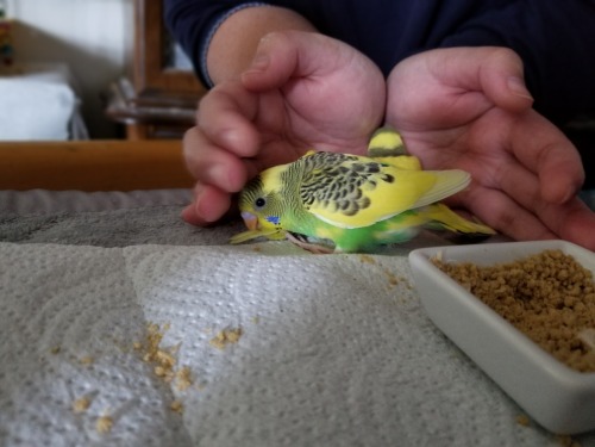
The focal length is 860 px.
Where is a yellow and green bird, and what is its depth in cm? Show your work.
Location: (352, 199)
Edges: (240, 206), (467, 185)
Size in the image = √((467 - 240)² + (206 - 185)²) = 228 px
True size ≈ 11.5 cm
Distance from the camera = focal length · true size / size in the image = 860 · 11.5 / 228 = 43.4 cm
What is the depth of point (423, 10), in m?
0.618
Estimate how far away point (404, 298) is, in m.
0.408
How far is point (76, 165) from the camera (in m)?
0.569
